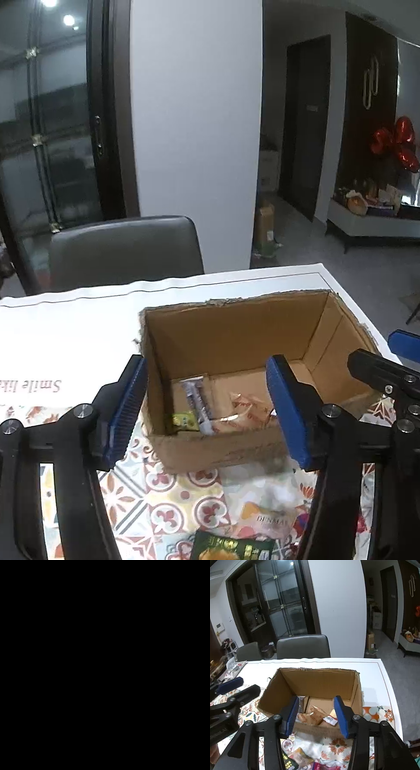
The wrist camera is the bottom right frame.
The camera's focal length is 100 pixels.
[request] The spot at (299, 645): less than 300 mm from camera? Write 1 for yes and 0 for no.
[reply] 0
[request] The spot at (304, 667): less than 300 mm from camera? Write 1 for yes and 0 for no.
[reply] 0
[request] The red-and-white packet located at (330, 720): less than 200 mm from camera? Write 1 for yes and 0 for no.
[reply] 0
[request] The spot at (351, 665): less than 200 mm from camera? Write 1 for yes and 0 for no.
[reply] 0
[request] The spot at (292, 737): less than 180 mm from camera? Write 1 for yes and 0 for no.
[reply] 0
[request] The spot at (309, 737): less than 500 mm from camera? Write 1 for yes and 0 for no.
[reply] 1
